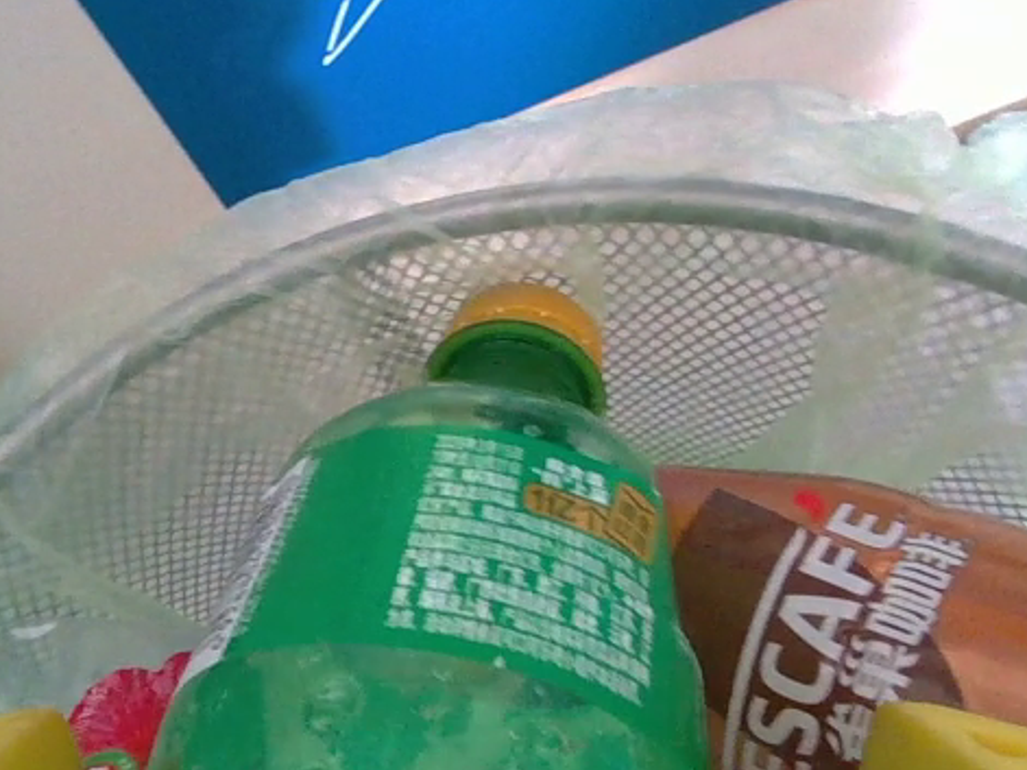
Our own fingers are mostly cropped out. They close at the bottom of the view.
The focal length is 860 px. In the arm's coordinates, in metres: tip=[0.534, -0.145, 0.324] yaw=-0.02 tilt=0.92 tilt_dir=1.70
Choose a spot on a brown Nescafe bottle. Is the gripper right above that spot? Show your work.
Brown Nescafe bottle: pixel (868, 631)
Spot straight below the gripper: (469, 752)
Offset right in the picture ~ 0.047 m
Offset up in the picture ~ 0.015 m
Picture right, in the arm's axes = (cos(yaw), sin(yaw)) = (cos(-0.02), sin(-0.02)) = (1.000, -0.020)
Picture up, in the arm's axes = (-sin(yaw), cos(yaw)) = (0.020, 1.000)
Move = offset right * picture right + offset up * picture up = 0.047 * (1.000, -0.020) + 0.015 * (0.020, 1.000) = (0.047, 0.014) m
New position = tip + move = (0.534, -0.145) + (0.047, 0.014) = (0.581, -0.131) m
Distance to move = sqrt(0.047**2 + 0.014**2) = 0.049 m
Lined up (within 0.02 m)? 0.049 >= 0.02, so no
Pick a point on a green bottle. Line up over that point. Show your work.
Green bottle: pixel (476, 651)
Spot straight below the gripper: (469, 752)
Offset right in the picture ~ 0.003 m
Offset up in the picture ~ 0.008 m
Picture right, in the arm's axes = (cos(yaw), sin(yaw)) = (cos(-0.02), sin(-0.02)) = (1.000, -0.020)
Picture up, in the arm's axes = (-sin(yaw), cos(yaw)) = (0.020, 1.000)
Move = offset right * picture right + offset up * picture up = 0.003 * (1.000, -0.020) + 0.008 * (0.020, 1.000) = (0.003, 0.008) m
New position = tip + move = (0.534, -0.145) + (0.003, 0.008) = (0.537, -0.137) m
Distance to move = sqrt(0.003**2 + 0.008**2) = 0.009 m
Lined up to begin with (within 0.02 m)? 0.009 < 0.02, so yes
